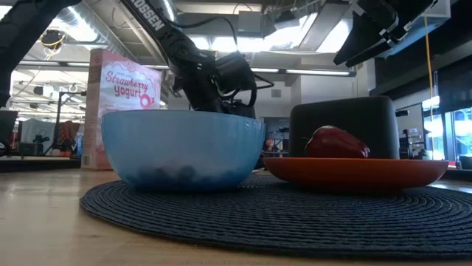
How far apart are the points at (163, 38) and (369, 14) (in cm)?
32.7
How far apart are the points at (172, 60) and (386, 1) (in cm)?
32.7
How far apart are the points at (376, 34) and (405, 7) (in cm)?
6.7
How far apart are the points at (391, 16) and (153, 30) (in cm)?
37.1
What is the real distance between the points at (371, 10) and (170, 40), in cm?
31.4
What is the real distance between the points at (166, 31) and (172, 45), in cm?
3.6
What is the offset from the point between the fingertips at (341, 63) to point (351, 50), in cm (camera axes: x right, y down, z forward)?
-1.0, -0.3, -5.7
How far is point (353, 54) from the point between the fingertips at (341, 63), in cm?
5.8
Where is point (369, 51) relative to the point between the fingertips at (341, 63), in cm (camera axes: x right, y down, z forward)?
5.4, -2.4, 0.8
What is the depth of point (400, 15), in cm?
29.5
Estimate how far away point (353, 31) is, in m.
0.355
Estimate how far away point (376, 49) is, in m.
0.427
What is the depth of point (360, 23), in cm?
34.5
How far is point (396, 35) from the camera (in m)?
0.441
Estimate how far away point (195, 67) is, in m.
0.444
